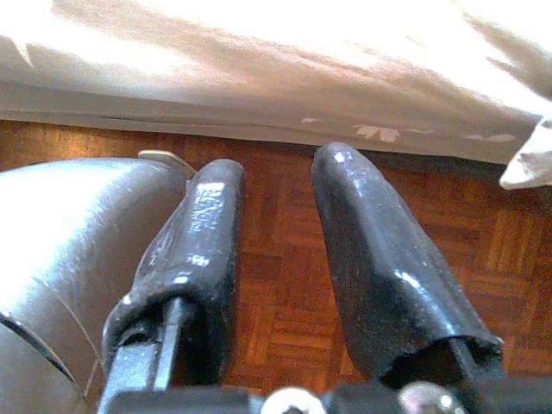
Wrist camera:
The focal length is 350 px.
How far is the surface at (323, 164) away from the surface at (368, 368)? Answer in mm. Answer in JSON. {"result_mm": 47}
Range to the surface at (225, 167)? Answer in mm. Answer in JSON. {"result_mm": 79}
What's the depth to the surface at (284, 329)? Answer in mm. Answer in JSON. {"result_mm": 769}
